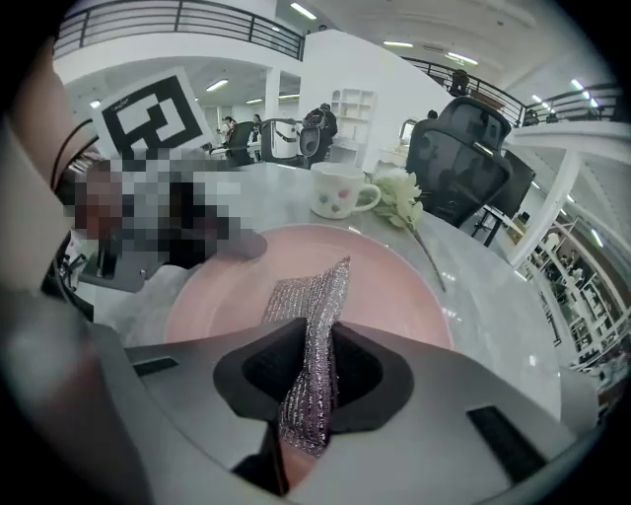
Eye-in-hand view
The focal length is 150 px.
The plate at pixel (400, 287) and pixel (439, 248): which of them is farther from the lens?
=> Pixel (439, 248), it's more distant.
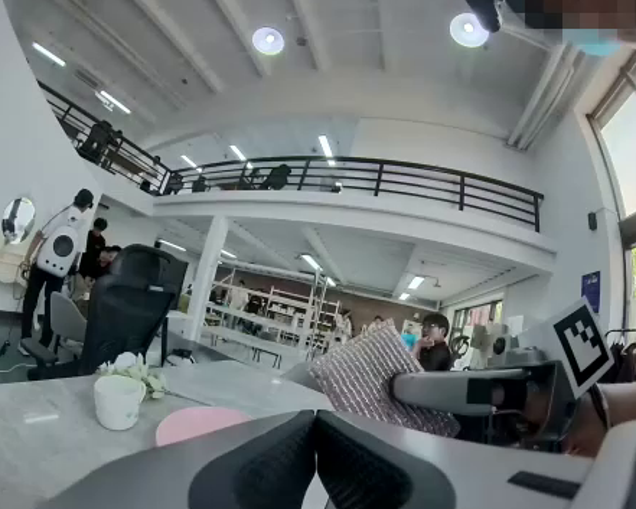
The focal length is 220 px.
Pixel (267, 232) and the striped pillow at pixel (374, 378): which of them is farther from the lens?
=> Pixel (267, 232), it's more distant.
